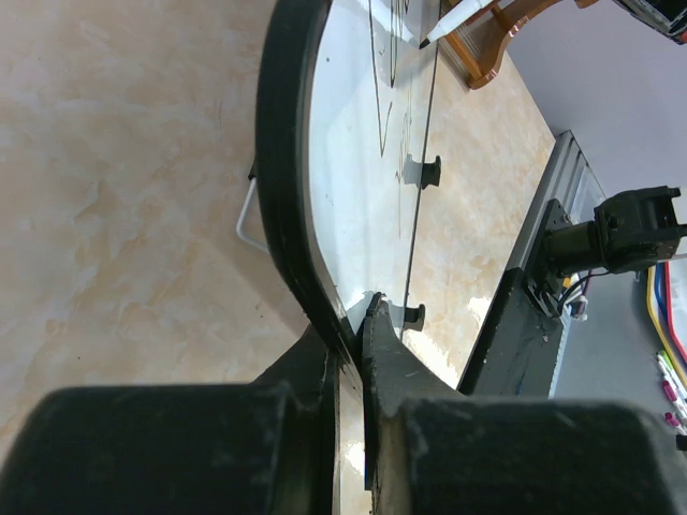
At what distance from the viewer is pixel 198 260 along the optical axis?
10.10 inches

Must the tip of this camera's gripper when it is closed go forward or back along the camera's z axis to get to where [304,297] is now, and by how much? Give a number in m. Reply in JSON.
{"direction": "back", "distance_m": 0.066}

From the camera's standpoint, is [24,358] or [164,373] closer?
[24,358]

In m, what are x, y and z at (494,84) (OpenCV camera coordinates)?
(0.209, -0.250, 0.598)

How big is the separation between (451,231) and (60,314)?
35.1cm

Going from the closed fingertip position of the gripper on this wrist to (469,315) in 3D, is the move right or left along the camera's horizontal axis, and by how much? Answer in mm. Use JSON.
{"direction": "right", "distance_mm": 123}

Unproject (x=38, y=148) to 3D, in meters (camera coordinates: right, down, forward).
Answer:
(-0.161, -0.057, 0.214)

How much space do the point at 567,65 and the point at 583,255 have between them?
0.369 meters

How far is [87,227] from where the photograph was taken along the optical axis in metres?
0.221

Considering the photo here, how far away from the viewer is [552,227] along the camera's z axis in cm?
58.8

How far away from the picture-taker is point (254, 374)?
0.264 m

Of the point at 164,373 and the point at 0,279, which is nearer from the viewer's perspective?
the point at 0,279

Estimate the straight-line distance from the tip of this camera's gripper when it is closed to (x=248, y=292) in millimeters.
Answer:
142

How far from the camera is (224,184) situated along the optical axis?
0.280 metres

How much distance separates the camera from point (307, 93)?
6.8 cm

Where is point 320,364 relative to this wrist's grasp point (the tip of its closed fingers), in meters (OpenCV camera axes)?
(-0.007, 0.003, -0.060)

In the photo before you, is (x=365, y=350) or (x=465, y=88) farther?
(x=465, y=88)

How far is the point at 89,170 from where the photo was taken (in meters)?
0.228

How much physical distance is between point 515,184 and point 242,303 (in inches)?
17.38

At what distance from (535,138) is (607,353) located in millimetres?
348

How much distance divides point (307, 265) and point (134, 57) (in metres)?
0.254

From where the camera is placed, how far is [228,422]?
0.033 metres

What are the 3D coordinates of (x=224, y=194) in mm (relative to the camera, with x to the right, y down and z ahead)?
(-83, -42, 279)

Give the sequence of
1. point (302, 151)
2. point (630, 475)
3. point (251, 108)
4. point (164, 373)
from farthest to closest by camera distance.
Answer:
point (251, 108) → point (164, 373) → point (302, 151) → point (630, 475)

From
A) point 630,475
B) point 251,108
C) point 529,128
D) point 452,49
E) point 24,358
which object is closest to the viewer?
point 630,475

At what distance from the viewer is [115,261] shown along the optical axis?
22.6 centimetres

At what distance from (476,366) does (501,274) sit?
0.416 ft
